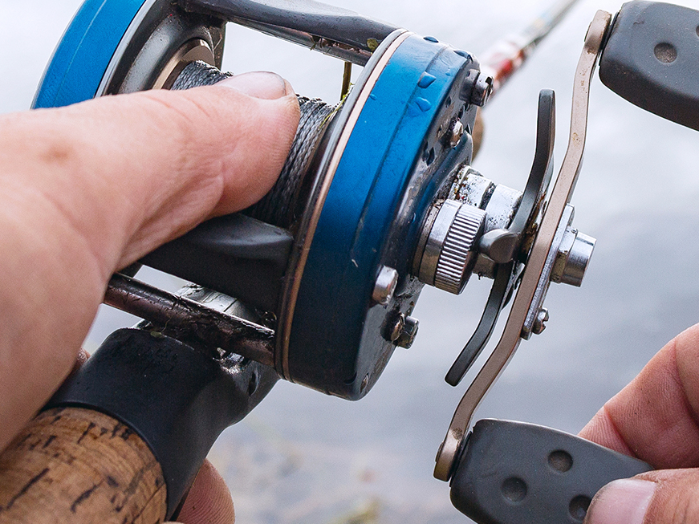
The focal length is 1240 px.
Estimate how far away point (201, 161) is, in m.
0.177
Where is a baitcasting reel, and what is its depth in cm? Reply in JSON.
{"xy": [399, 206], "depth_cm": 18.5}
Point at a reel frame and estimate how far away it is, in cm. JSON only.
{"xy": [342, 174], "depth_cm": 18.4}
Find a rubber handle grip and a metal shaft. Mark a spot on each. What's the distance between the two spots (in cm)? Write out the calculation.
Rubber handle grip: at (534, 485), depth ~ 19.8 cm
Metal shaft: at (192, 320), depth ~ 19.3 cm
Offset across the image ~ 6.0 cm
Depth offset = 19.8 - 19.3 = 0.5 cm
Total distance = sqrt(offset across the image**2 + depth offset**2) = sqrt(6.0**2 + 0.5**2) = 6.0 cm
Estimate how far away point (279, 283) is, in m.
0.188
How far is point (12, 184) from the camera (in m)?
0.155
